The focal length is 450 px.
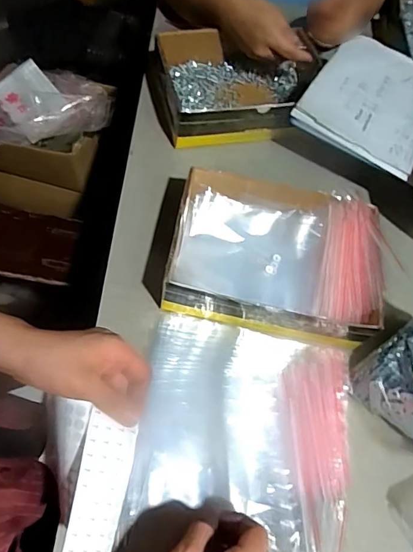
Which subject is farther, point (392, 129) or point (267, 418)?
point (392, 129)

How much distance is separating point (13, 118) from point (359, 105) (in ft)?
2.366

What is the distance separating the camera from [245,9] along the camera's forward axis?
640mm

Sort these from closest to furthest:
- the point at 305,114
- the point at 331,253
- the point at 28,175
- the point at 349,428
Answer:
the point at 349,428 → the point at 331,253 → the point at 305,114 → the point at 28,175

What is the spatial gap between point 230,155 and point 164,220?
6.34 inches

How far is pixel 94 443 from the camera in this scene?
0.400m

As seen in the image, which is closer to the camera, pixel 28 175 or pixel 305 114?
pixel 305 114

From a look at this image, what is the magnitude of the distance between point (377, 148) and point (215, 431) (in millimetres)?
431

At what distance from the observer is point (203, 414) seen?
19.53 inches

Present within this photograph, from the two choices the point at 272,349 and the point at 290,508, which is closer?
the point at 290,508

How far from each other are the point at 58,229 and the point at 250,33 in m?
0.513

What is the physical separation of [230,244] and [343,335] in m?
0.181

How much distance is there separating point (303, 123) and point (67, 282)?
1.689ft

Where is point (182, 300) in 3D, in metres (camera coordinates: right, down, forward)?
(-0.027, 0.028, 0.519)

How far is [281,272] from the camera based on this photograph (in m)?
0.587

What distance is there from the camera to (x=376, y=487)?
0.495 meters

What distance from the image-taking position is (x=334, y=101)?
650 mm

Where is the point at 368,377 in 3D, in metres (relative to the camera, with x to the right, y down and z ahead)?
(0.184, 0.116, 0.526)

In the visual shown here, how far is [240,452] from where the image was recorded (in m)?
0.479

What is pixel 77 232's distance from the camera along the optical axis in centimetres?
90.7

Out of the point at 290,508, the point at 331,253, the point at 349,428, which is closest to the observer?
the point at 290,508

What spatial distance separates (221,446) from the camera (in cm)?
47.8

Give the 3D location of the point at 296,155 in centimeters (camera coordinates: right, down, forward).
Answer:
(13.8, -18.6, 69.6)
